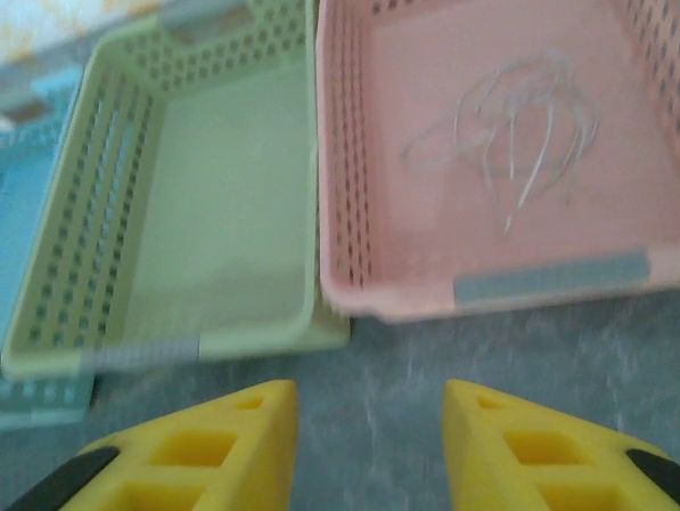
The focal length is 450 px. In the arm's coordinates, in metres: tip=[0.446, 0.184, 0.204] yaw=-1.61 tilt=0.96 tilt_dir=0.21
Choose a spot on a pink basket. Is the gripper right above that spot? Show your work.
Pink basket: pixel (342, 192)
Going straight down, the gripper lands at: (480, 432)
Gap right in the image ~ -0.057 m
Gap up in the image ~ 0.128 m
Image right, in the arm's axes = (cos(yaw), sin(yaw)) = (cos(-1.61), sin(-1.61)) = (-0.039, -0.999)
Image up, in the arm's axes = (-sin(yaw), cos(yaw)) = (0.999, -0.039)
Move = gap right * image right + gap up * image up = -0.057 * (-0.039, -0.999) + 0.128 * (0.999, -0.039) = (0.130, 0.052) m
New position = tip + move = (0.446, 0.184) + (0.130, 0.052) = (0.576, 0.236) m
Distance to move = sqrt(0.130**2 + 0.052**2) = 0.140 m
Lined up (within 0.02 m)? 0.140 >= 0.02, so no
